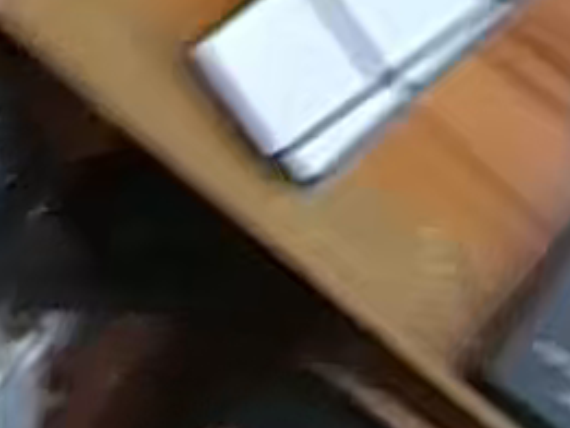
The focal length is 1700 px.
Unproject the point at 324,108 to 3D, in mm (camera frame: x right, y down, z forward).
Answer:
(10, -26, 424)

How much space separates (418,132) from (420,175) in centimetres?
1.2

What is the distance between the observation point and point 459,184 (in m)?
0.462

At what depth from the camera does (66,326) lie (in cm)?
138.5

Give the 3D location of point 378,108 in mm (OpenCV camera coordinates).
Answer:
(23, -26, 424)

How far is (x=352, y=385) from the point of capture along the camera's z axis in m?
0.528

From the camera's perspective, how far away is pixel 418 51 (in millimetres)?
422

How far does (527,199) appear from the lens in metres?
0.456

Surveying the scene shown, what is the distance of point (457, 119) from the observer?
464mm

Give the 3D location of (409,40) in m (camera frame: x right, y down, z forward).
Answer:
(0.031, -0.043, 0.422)

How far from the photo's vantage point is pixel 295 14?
0.426m

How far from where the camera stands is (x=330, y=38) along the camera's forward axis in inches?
16.71

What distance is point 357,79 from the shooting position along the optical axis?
1.385ft

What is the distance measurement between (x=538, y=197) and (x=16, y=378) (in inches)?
37.73
